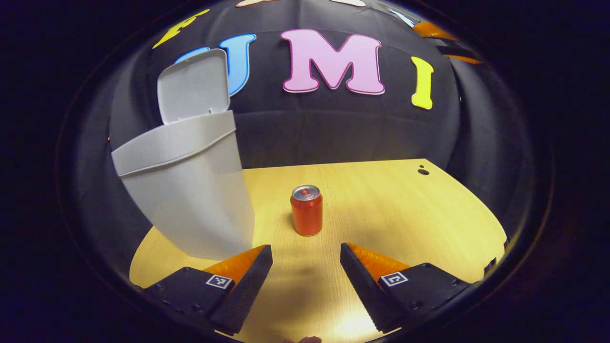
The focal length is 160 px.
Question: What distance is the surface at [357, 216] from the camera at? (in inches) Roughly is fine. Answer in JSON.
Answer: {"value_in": 15}

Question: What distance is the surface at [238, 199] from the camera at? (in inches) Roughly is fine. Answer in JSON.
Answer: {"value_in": 11}

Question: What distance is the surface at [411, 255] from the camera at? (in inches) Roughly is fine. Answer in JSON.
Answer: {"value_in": 9}

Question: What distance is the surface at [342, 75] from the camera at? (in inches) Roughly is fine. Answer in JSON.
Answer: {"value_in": 16}

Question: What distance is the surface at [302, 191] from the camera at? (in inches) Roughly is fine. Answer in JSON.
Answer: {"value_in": 12}

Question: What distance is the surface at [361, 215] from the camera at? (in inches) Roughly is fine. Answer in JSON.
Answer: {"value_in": 15}

